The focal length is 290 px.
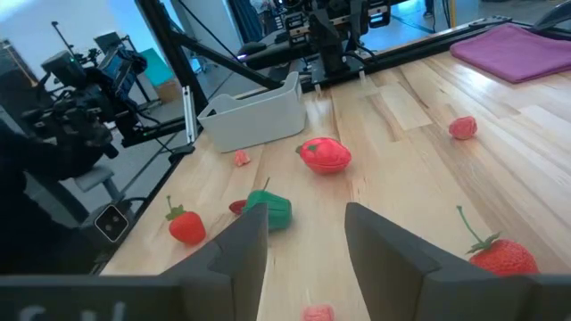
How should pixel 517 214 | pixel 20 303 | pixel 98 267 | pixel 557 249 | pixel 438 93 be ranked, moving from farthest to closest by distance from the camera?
pixel 438 93
pixel 98 267
pixel 517 214
pixel 557 249
pixel 20 303

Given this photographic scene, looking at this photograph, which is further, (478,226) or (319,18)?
(319,18)

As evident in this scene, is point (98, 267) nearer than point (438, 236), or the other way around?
point (438, 236)

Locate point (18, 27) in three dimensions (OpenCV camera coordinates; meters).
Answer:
(-3.658, -1.868, 3.958)

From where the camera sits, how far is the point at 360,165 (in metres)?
0.387

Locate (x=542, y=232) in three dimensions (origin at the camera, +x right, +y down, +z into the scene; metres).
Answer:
(0.208, 0.056, 0.230)

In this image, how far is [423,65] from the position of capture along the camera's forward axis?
24.13 inches

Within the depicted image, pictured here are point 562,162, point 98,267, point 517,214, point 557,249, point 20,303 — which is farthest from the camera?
point 98,267

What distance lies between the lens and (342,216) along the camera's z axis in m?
0.318

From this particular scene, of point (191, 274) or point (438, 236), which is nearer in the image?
point (191, 274)

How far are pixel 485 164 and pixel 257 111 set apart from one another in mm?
346

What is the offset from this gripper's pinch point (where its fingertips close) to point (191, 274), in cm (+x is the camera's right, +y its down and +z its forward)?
(-2.9, 0.3, -5.3)

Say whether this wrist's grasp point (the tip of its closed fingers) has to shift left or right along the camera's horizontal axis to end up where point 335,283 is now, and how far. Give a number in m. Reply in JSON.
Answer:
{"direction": "right", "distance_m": 0.035}

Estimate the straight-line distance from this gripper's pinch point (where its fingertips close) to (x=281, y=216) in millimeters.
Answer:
210

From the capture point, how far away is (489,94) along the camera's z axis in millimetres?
427

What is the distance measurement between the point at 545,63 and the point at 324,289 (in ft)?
1.570

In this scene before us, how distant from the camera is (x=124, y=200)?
0.456 metres

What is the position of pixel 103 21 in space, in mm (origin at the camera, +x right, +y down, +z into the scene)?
(-2689, -2107, 4278)

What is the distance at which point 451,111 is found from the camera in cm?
42.5

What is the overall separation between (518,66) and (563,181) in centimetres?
28.0

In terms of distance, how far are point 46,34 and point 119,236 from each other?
17.148 ft

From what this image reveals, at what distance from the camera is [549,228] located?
0.231 m

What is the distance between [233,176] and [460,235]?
33.3 cm

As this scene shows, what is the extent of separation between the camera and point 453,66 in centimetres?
55.7

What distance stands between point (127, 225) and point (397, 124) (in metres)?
0.440

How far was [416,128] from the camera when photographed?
41.5cm

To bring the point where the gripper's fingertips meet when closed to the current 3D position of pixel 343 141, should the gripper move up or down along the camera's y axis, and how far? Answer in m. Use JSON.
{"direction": "up", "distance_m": 0.052}
